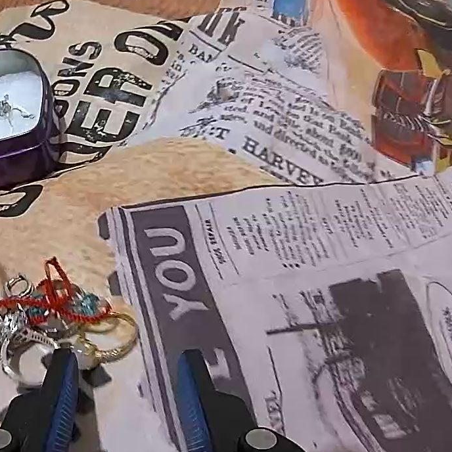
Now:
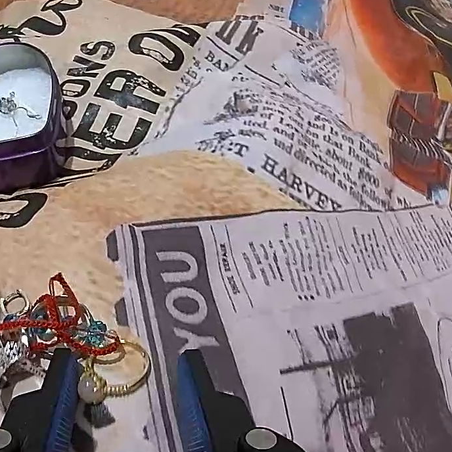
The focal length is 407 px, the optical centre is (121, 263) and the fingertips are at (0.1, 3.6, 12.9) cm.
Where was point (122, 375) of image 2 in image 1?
[116, 338]
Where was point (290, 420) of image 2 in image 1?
[278, 379]
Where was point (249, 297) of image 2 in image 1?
[235, 266]
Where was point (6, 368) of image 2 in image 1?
[10, 340]
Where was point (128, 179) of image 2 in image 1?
[116, 166]
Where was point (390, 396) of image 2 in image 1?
[380, 357]
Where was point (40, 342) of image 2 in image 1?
[38, 315]
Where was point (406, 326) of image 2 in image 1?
[393, 291]
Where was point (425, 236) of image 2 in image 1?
[410, 205]
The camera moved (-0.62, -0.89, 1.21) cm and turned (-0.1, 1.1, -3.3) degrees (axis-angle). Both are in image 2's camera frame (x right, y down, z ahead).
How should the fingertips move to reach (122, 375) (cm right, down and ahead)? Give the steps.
Match in image 1: (116, 338)
Lens distortion: small
Without the rotation = (116, 338) rotated by (0.1, -1.1, 3.3) degrees = (104, 337)
Disparity in y = 337 − 375 = -38 px
Pixels from centre = 337 − 263 = 74 px
Depth = (focal length × move down − pixels from centre × move ahead) ÷ disparity = (407 × (-0.89) − 74 × 1.21) ÷ (-38) = (-362.23 − 89.54) ÷ (-38) = -451.77 ÷ (-38) = 11.9 cm
Right of the camera = (x − centre x) × depth ÷ focal length = (122 − 121) × 11.9 ÷ 407 = 0.0 cm
Down from the camera = (y − centre y) × depth ÷ focal length = (375 − 263) × 11.9 ÷ 407 = 3.3 cm
Offset = (right, down, depth) − fingertips = (0.0, 3.3, 11.9) − (0.1, 3.6, 12.9) = (-0.1, -0.3, -1.0) cm
Between the fingers? yes
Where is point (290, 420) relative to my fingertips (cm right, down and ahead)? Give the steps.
Match in image 1: (278, 379)
Lens distortion: too large to triangulate
Depth ≈ 11.7 cm
Right of the camera ≈ 5.5 cm
Down from the camera ≈ 5.1 cm
Offset = (right, down, depth) − fingertips = (5.5, 5.1, 11.7) − (0.1, 3.6, 12.9) = (5.4, 1.5, -1.2) cm
Between the fingers? no
